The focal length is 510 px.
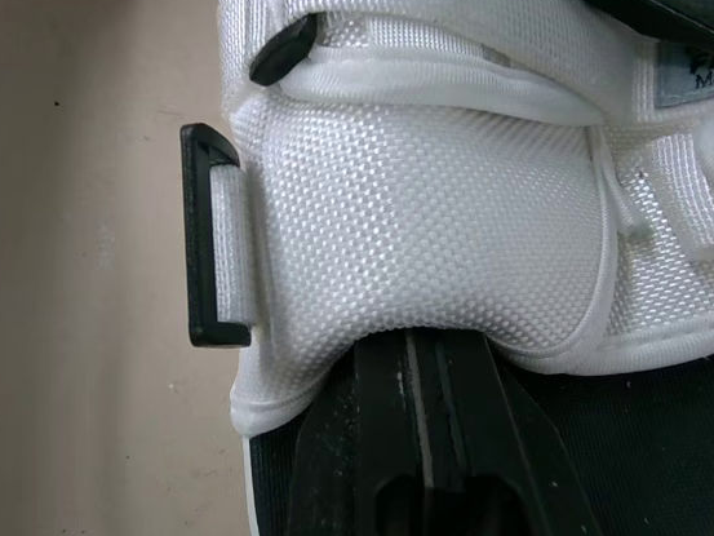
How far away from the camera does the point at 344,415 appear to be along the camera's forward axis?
0.06 metres

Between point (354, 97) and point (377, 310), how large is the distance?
2.9cm

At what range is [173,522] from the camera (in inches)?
3.88

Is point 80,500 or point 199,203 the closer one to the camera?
point 199,203

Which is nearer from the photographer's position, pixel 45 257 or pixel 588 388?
pixel 588 388

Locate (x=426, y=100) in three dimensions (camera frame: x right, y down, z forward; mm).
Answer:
(10, -24, 73)

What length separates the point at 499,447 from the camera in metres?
0.06

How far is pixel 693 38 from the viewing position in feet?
0.26

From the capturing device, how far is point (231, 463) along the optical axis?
10.2 centimetres

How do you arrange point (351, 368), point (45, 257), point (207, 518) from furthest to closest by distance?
point (45, 257)
point (207, 518)
point (351, 368)

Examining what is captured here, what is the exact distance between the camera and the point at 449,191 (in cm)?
7.2

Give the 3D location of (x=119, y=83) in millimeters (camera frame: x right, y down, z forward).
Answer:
(-66, -51, 141)

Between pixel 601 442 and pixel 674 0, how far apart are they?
7.3 centimetres

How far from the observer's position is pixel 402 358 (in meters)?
0.07

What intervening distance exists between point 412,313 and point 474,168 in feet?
0.08

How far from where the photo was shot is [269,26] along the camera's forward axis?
0.07 m

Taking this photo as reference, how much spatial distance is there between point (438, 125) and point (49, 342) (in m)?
0.10
